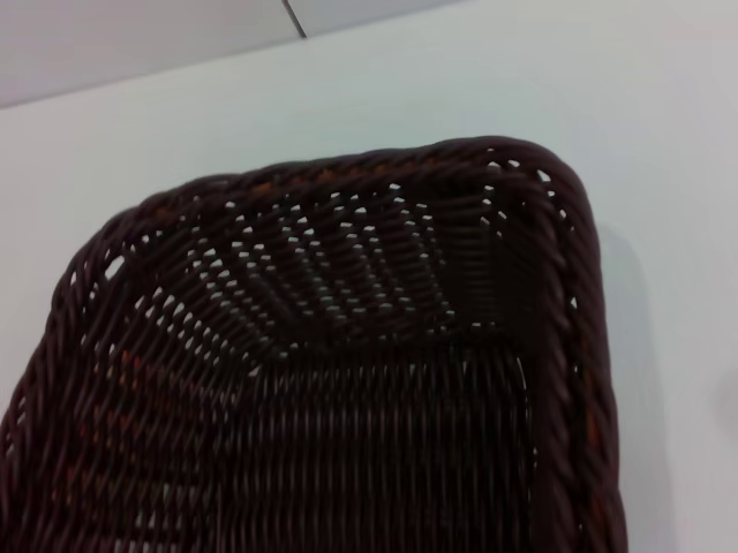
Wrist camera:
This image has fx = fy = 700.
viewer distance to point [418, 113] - 0.394 m
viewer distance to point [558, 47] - 0.384 m
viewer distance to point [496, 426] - 0.280 m
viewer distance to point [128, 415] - 0.270 m
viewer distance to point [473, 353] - 0.300 m
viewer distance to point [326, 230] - 0.261 m
